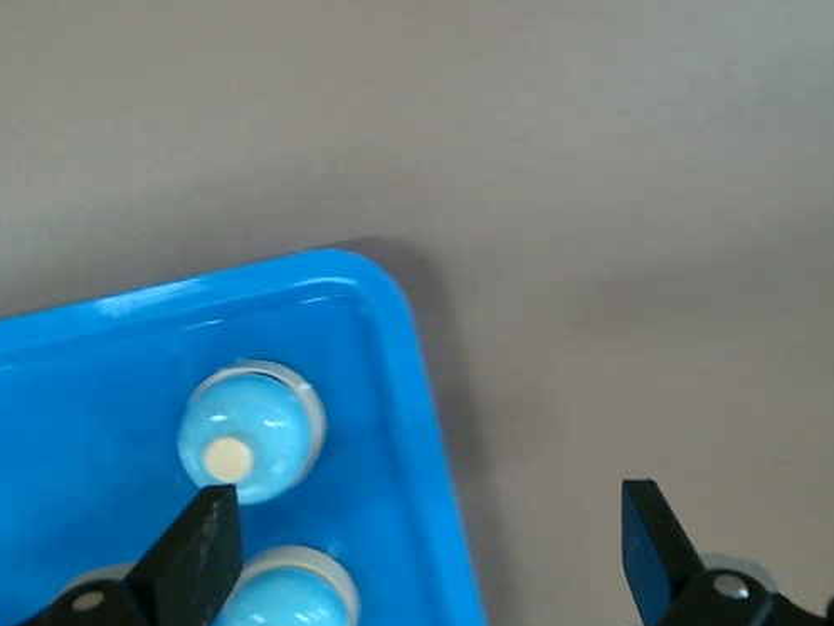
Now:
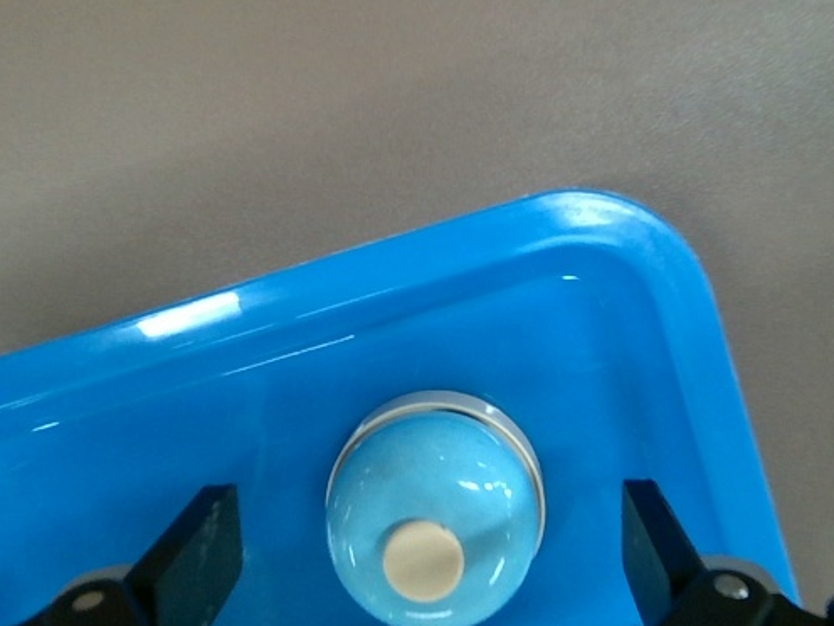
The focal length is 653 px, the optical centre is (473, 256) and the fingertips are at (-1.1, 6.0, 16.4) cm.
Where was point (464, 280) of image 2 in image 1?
[269, 297]
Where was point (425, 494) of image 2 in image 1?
[233, 423]
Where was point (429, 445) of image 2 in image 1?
[242, 395]
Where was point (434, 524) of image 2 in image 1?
[237, 440]
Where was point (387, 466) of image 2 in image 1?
[216, 405]
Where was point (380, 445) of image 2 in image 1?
[216, 392]
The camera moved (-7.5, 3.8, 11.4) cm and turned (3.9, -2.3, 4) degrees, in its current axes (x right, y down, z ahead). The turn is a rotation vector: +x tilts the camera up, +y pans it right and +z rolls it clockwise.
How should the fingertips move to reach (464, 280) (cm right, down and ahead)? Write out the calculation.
Match in image 1: (269, 297)
Lens distortion: small
Corrected for the turn = (269, 297) rotated by (-3.9, 2.3, -4) degrees = (301, 354)
Disparity in x = 301 - 464 = -163 px
Pixels from centre = 301 - 473 = -172 px
Depth = (focal length * move right - pixels from centre * move ahead) / disparity = (653 * (-7.5) - (-172) * 11.4) / (-163) = (-4897.5 - (-1960.8)) / (-163) = -2936.7 / (-163) = 18.0 cm
Right of the camera = (x - centre x) * depth / focal length = (464 - 473) * 18.0 / 653 = -0.2 cm
Down from the camera = (y - centre y) * depth / focal length = (280 - 256) * 18.0 / 653 = 0.7 cm
Offset = (right, down, depth) - fingertips = (-0.2, 0.7, 18.0) - (-1.1, 6.0, 16.4) = (0.9, -5.3, 1.6) cm
Between the fingers? no
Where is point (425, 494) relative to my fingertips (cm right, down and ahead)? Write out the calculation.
Match in image 1: (233, 423)
Lens distortion: small
Corrected for the turn = (233, 423) rotated by (-3.9, 2.3, -4) degrees = (271, 484)
Disparity in x = 271 - 425 = -154 px
Pixels from centre = 271 - 473 = -202 px
Depth = (focal length * move right - pixels from centre * move ahead) / disparity = (653 * (-7.5) - (-202) * 11.4) / (-154) = (-4897.5 - (-2302.8)) / (-154) = -2594.7 / (-154) = 16.8 cm
Right of the camera = (x - centre x) * depth / focal length = (425 - 473) * 16.8 / 653 = -1.2 cm
Down from the camera = (y - centre y) * depth / focal length = (494 - 256) * 16.8 / 653 = 6.1 cm
Offset = (right, down, depth) - fingertips = (-1.2, 6.1, 16.8) - (-1.1, 6.0, 16.4) = (-0.1, 0.1, 0.4) cm
Between the fingers? yes
